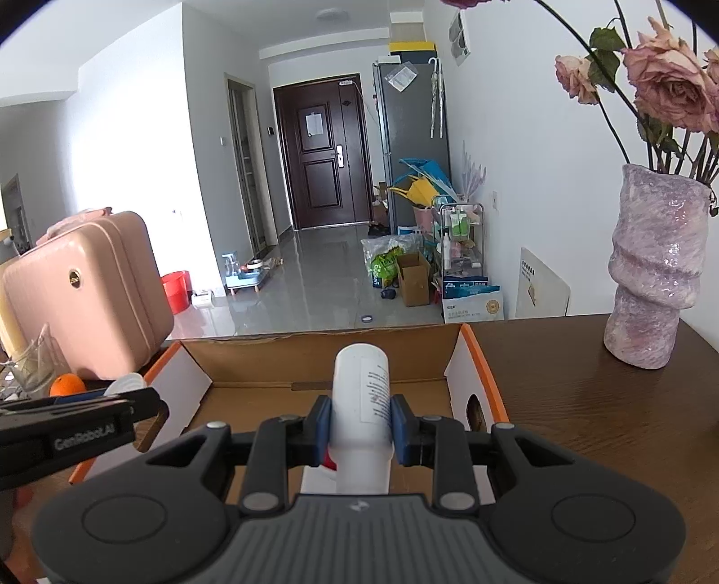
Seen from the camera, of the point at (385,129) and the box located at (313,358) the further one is the point at (385,129).
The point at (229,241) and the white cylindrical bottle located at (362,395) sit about 10.2 ft from each other.
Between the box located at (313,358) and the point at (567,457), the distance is 1.0 ft.
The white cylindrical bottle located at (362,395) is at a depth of 0.4 ft.
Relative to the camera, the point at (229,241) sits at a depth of 9.4 ft.
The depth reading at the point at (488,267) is 5.8 ft.
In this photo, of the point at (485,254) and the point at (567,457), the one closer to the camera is the point at (567,457).
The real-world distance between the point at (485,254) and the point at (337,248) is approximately 6.9 ft.
